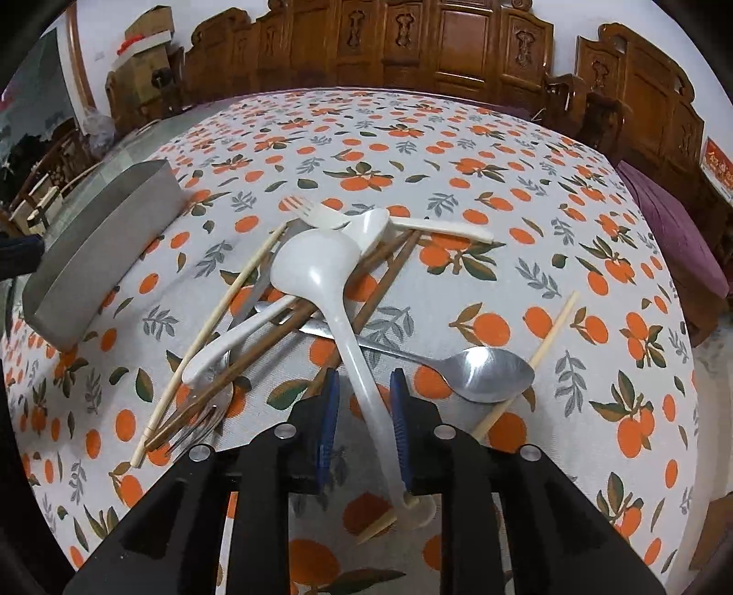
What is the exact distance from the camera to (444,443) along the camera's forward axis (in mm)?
72

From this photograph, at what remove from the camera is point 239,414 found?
0.401 ft

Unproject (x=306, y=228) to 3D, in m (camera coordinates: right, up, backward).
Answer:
(-0.042, 0.058, -0.195)

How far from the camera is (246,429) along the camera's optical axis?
4.65 inches

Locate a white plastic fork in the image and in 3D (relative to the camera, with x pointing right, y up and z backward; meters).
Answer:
(312,213), at (-0.040, 0.073, -0.205)

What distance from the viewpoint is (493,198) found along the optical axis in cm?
21.4

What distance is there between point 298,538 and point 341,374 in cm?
8.2

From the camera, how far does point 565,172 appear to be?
26.1 centimetres

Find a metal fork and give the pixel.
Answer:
(206, 412)

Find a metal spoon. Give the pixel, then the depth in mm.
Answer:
(490, 371), 123 mm

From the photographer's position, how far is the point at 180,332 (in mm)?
150

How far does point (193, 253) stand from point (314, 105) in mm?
398

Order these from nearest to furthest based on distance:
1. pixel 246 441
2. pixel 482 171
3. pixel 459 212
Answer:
1. pixel 246 441
2. pixel 459 212
3. pixel 482 171

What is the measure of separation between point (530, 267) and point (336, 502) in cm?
18.1

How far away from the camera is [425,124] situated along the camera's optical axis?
324 millimetres

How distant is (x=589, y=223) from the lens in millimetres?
201

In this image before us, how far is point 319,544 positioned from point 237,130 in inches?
20.69

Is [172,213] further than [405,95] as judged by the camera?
No

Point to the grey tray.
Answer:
[106,243]

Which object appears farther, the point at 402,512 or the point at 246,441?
the point at 246,441

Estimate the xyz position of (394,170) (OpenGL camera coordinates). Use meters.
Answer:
(0.028, 0.131, -0.242)

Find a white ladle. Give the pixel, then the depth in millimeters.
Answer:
[316,270], 143 millimeters
